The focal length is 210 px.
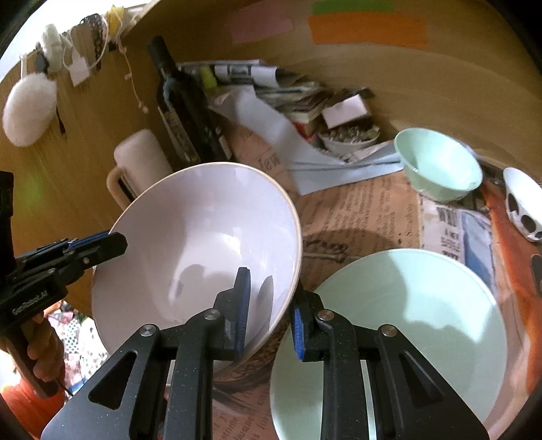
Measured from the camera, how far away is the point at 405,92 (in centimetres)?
24.2

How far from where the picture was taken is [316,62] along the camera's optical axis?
29.4cm

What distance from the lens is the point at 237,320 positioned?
0.253 feet

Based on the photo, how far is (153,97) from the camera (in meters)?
0.309

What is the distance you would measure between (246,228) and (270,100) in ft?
0.753

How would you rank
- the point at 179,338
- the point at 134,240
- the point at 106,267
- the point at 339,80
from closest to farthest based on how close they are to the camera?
the point at 179,338, the point at 106,267, the point at 134,240, the point at 339,80

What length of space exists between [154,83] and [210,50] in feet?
0.575

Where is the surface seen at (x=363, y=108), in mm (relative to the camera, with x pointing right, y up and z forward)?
(149, 176, 258)

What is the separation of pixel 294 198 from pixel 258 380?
22.4 cm

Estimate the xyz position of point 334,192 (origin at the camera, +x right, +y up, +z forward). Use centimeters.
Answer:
(9.4, 4.3, 27.2)

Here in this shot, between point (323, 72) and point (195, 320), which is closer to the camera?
point (195, 320)

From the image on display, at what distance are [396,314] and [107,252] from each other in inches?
9.16

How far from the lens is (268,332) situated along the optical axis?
0.256 ft

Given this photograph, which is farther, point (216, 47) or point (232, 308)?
point (216, 47)

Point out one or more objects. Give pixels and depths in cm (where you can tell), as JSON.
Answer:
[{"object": "pale green plate", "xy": [406, 325], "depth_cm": 12.7}, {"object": "small pale green bowl", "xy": [436, 164], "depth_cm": 24.3}, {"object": "wooden back wall", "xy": [457, 91]}]

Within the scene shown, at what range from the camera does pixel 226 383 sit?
0.133m

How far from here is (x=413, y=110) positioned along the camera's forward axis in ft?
0.837

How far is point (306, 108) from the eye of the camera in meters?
0.281
